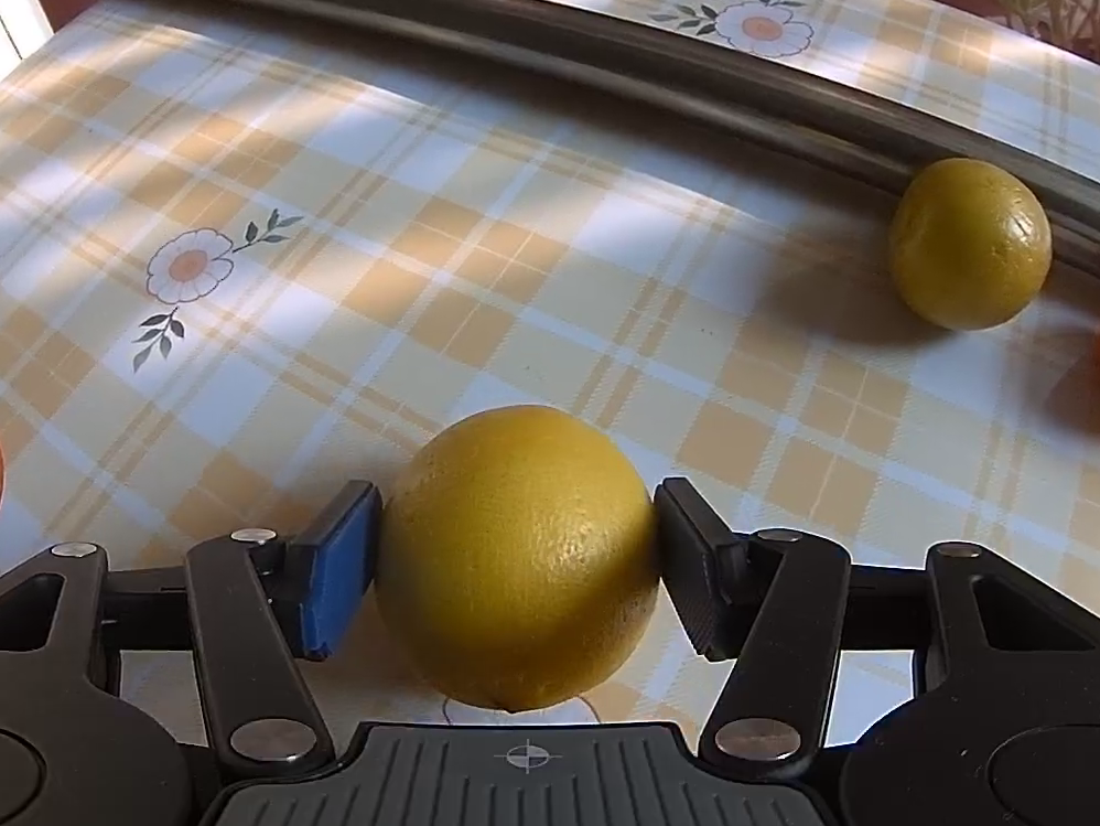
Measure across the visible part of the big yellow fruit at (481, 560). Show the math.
Physical size ≈ 4.5 cm
Edges: (377, 565), (657, 553)
Apparent size = √((657 − 377)² + (565 − 553)²) = 280 px
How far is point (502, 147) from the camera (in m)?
0.27
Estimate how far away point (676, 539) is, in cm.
12.1
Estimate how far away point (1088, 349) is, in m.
0.20
